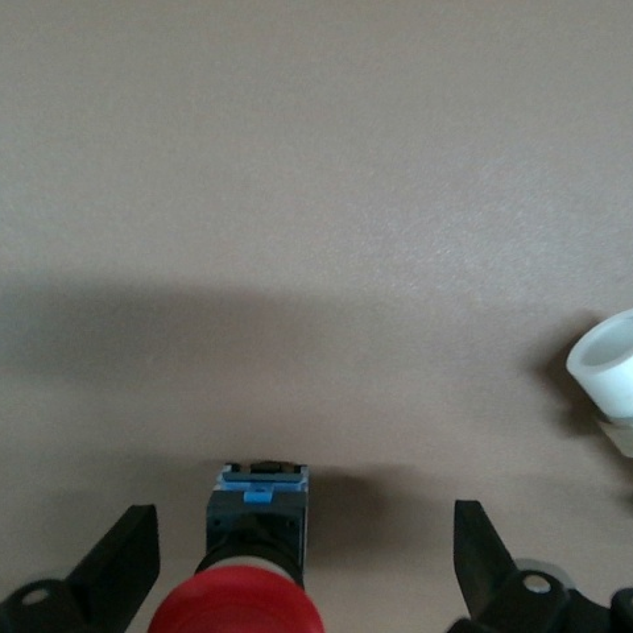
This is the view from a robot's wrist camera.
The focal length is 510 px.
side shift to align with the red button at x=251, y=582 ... Left 9 mm
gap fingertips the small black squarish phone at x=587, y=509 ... Not in view
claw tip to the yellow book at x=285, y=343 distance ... Not in this picture
